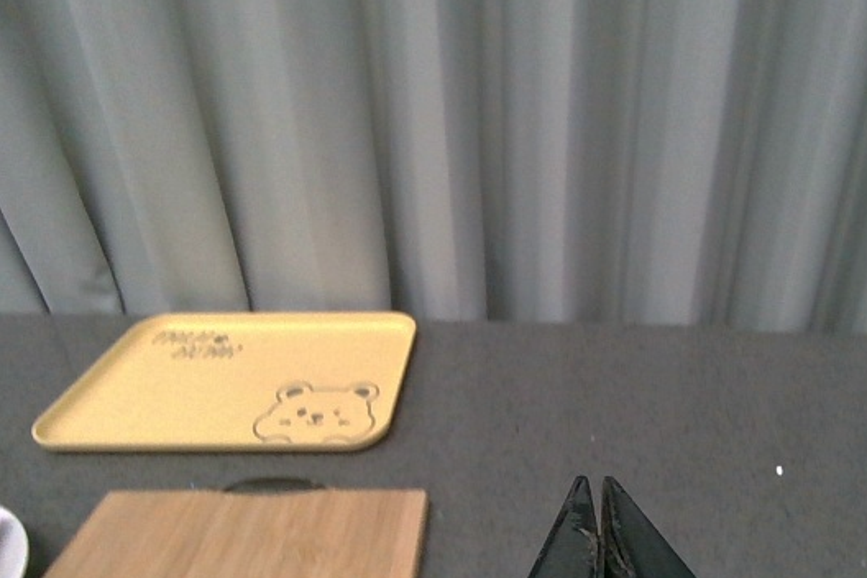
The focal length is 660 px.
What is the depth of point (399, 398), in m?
0.613
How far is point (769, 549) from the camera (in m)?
0.451
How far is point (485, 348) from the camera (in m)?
0.692
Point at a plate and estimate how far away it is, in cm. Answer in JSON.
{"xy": [188, 380], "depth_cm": 63.9}
